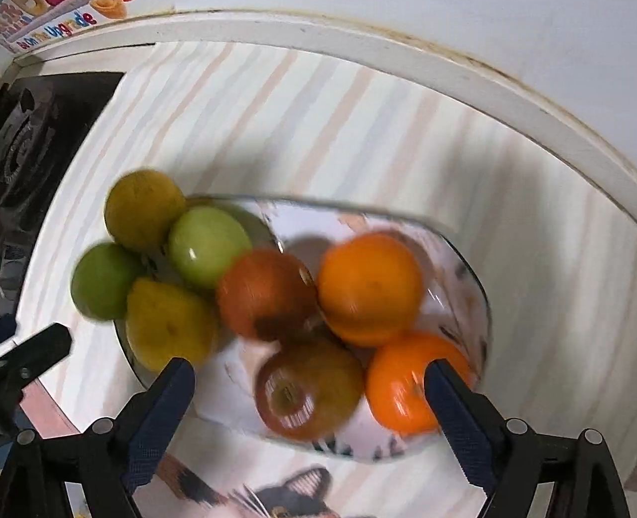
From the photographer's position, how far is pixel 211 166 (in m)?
0.246

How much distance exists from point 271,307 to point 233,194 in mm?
126

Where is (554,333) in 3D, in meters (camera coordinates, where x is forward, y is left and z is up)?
(0.184, -0.185, -0.055)

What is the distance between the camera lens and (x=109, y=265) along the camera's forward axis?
164 millimetres

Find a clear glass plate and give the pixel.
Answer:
(475, 287)

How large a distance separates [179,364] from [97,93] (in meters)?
0.426

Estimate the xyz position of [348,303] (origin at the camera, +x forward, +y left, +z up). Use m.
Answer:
(0.158, -0.016, -0.023)

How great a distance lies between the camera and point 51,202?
278mm

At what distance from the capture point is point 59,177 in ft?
0.919

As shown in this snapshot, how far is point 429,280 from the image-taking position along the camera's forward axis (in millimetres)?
193

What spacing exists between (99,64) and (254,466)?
572 millimetres

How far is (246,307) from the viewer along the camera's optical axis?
14.7cm

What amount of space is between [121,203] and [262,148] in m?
0.123

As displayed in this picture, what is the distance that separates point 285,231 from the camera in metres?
0.209

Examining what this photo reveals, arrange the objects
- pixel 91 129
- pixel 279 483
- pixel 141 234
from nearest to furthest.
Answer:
pixel 141 234 → pixel 279 483 → pixel 91 129

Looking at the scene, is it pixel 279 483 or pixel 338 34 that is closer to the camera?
pixel 279 483

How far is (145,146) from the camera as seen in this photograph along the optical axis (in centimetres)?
26.3

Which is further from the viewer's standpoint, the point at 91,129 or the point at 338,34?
the point at 91,129
